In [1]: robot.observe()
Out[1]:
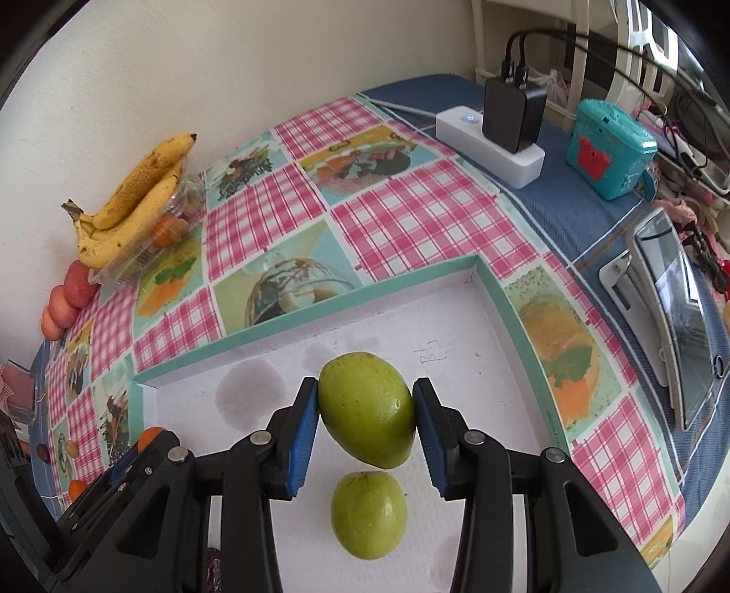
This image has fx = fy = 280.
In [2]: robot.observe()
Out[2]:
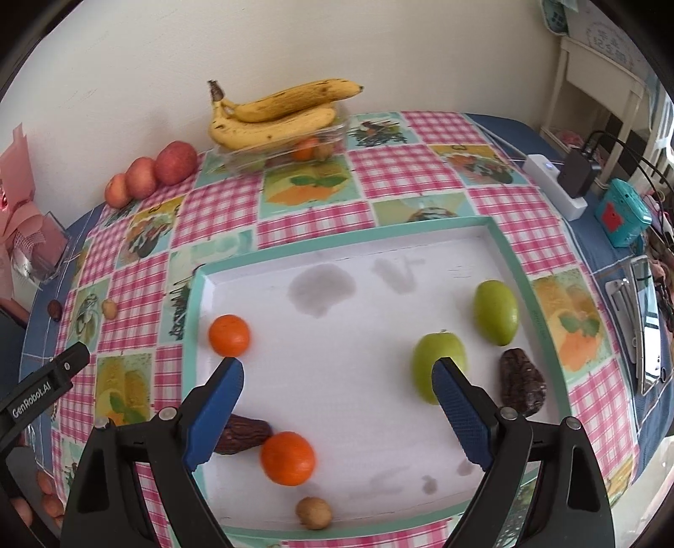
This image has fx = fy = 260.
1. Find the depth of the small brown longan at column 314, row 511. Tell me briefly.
12.4 cm, roughly.
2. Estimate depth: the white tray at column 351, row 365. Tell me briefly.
Roughly 19.3 cm.
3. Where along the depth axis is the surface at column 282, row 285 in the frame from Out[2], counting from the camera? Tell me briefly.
23.4 cm, roughly.
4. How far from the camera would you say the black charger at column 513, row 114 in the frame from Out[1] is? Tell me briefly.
Depth: 15.7 cm.
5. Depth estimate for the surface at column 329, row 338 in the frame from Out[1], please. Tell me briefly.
18.5 cm from the camera.
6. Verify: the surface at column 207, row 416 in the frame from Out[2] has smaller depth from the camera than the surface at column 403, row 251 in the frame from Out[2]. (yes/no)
yes
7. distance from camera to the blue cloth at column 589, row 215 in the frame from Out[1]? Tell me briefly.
Around 18.1 cm.
